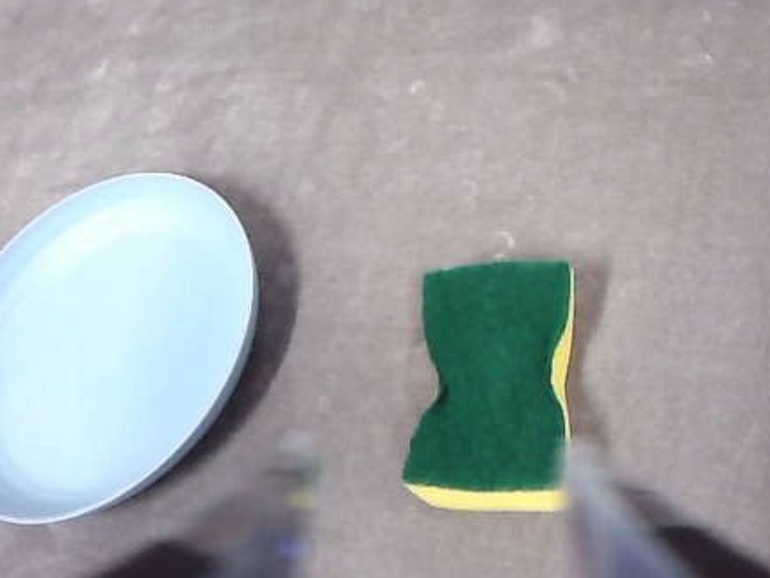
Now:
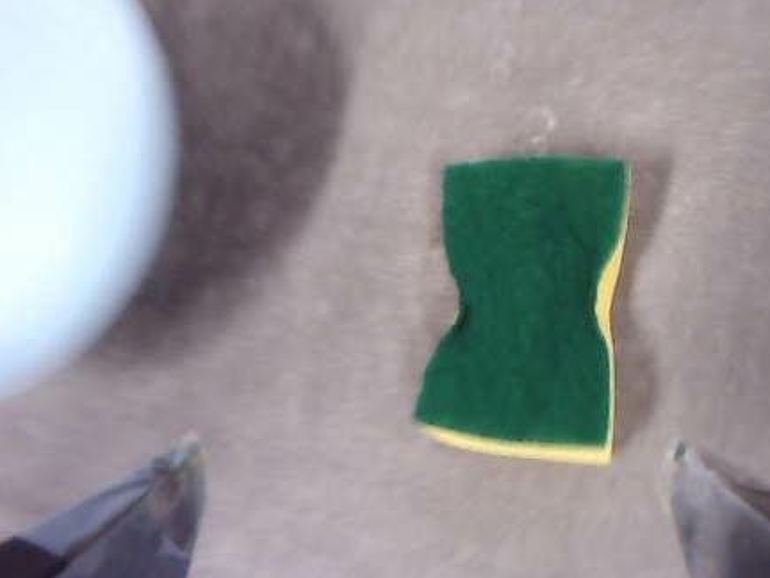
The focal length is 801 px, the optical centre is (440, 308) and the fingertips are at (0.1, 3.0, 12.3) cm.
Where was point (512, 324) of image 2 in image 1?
[483, 395]
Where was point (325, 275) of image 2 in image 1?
[323, 375]
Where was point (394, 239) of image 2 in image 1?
[383, 341]
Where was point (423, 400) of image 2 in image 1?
[410, 463]
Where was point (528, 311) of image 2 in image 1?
[495, 383]
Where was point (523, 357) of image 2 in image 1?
[492, 420]
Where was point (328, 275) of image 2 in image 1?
[327, 374]
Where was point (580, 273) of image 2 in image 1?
[537, 351]
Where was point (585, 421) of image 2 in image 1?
[545, 466]
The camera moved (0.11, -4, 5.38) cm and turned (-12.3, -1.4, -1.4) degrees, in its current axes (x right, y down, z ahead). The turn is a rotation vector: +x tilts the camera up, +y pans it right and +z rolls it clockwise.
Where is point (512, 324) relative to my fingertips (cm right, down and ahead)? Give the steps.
Match in image 1: (483, 395)
Lens distortion: small
With the camera's turn undone = (483, 395) rotated by (12.3, 1.4, 1.4) degrees = (503, 224)
Disparity in y = 224 - 324 = -100 px
Pixels from centre = 224 - 308 = -84 px
Depth = (focal length * move down - pixels from centre * move ahead) / disparity = (801 * (-4) - (-84) * 5.38) / (-100) = (-3204 - (-451.92)) / (-100) = -2752.08 / (-100) = 27.5 cm
Right of the camera = (x - centre x) * depth / focal length = (512 - 440) * 27.5 / 801 = 2.5 cm
Down from the camera = (y - centre y) * depth / focal length = (324 - 308) * 27.5 / 801 = 0.5 cm
From the fingertips = (right, down, depth) - fingertips = (2.5, 0.5, 27.5) - (0.1, 3.0, 12.3) = (2.4, -2.5, 15.2) cm
Between the fingers? no
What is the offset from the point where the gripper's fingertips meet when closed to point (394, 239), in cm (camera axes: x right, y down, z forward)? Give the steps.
Match in image 1: (383, 341)
Lens distortion: small
With the camera's turn undone = (383, 341) rotated by (12.3, 1.4, 1.4) degrees = (403, 167)
Disparity in y = 167 - 239 = -72 px
Pixels from centre = 167 - 308 = -141 px
Depth = (focal length * move down - pixels from centre * move ahead) / disparity = (801 * (-4) - (-141) * 5.38) / (-72) = (-3204 - (-758.58)) / (-72) = -2445.42 / (-72) = 34.0 cm
Right of the camera = (x - centre x) * depth / focal length = (394 - 440) * 34.0 / 801 = -2.0 cm
Down from the camera = (y - centre y) * depth / focal length = (239 - 308) * 34.0 / 801 = -2.9 cm
From the fingertips = (right, down, depth) - fingertips = (-2.0, -2.9, 34.0) - (0.1, 3.0, 12.3) = (-2.1, -5.9, 21.7) cm
Between the fingers? no
